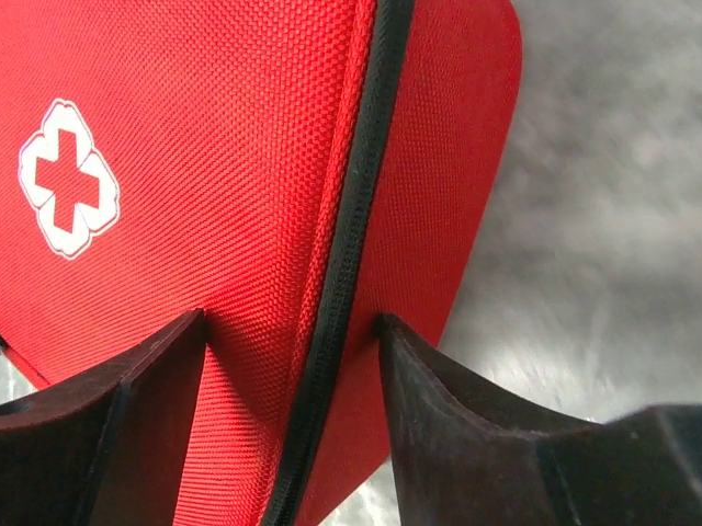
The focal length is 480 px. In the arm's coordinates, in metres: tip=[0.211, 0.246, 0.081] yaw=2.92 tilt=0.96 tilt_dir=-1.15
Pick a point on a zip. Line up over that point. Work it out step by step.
Zip: pixel (347, 256)
Where the gripper would land: (290, 320)
Error right in the picture ~ 0.035 m
Error up in the picture ~ 0.025 m
Picture right, in the arm's axes = (cos(yaw), sin(yaw)) = (cos(2.92), sin(2.92)) = (-0.976, 0.220)
Picture up, in the arm's axes = (-sin(yaw), cos(yaw)) = (-0.220, -0.976)
Move = error right * picture right + error up * picture up = 0.035 * (-0.976, 0.220) + 0.025 * (-0.220, -0.976) = (-0.040, -0.017) m
New position = tip + move = (0.211, 0.246) + (-0.040, -0.017) = (0.171, 0.229) m
Distance to move = sqrt((-0.040)**2 + (-0.017)**2) = 0.043 m
Lined up before moving (within 0.02 m)? 0.043 >= 0.02, so no
